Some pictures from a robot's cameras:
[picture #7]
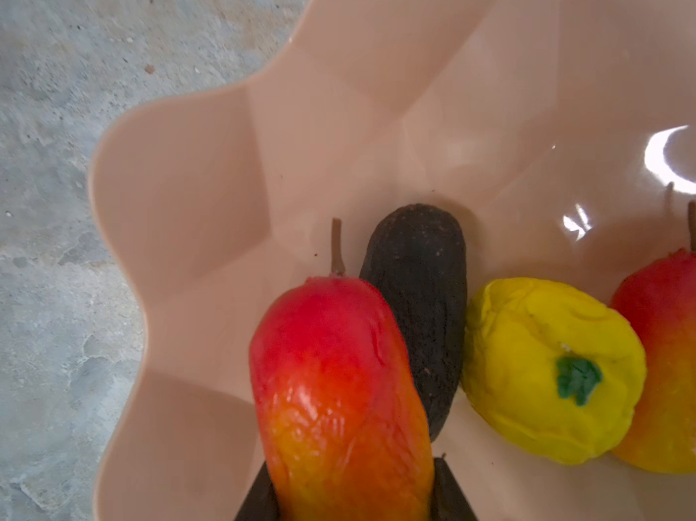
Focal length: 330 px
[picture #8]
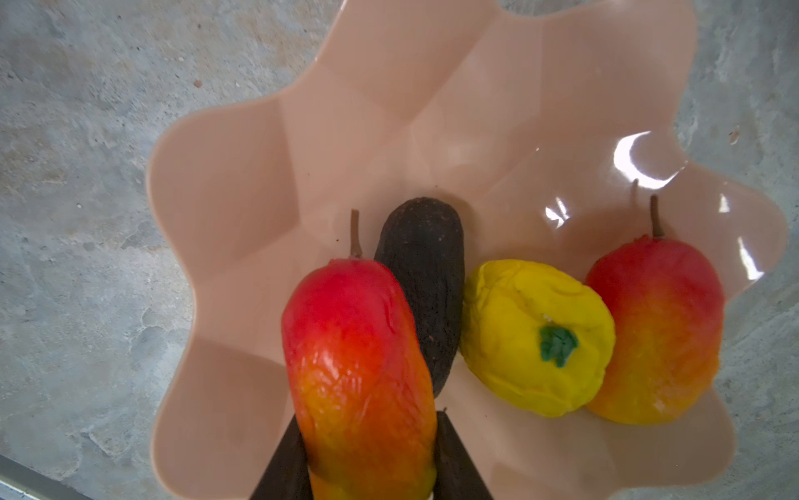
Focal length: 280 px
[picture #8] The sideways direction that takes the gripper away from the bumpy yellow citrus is left.
